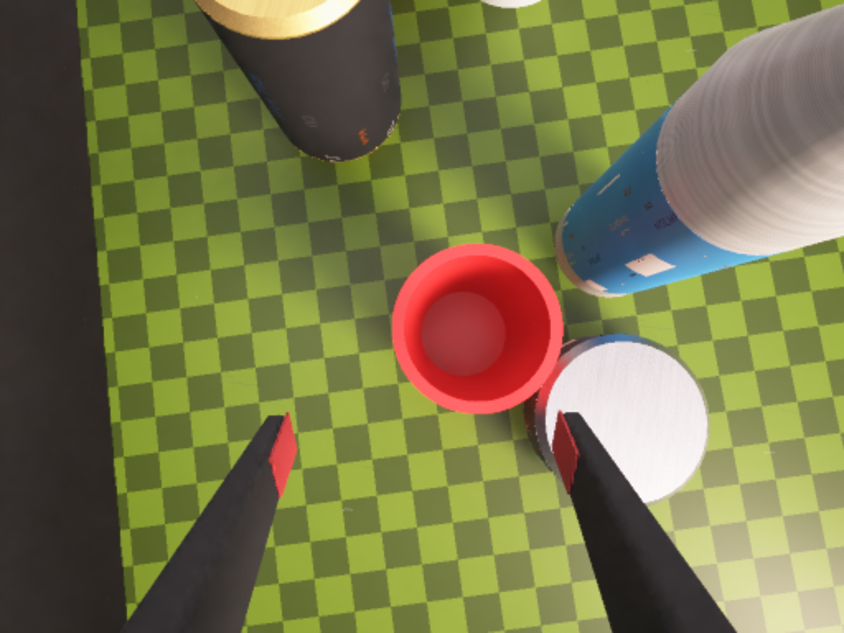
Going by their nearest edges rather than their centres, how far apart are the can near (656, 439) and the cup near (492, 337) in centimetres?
~1.3 centimetres
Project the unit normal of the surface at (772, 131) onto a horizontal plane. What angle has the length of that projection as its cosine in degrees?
~25 deg
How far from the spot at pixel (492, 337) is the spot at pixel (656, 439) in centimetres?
~9.4 centimetres
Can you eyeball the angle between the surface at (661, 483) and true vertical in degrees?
~89 deg
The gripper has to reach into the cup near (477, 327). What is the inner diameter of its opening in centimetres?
~5.9 centimetres
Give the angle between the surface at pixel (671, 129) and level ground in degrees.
~90 deg
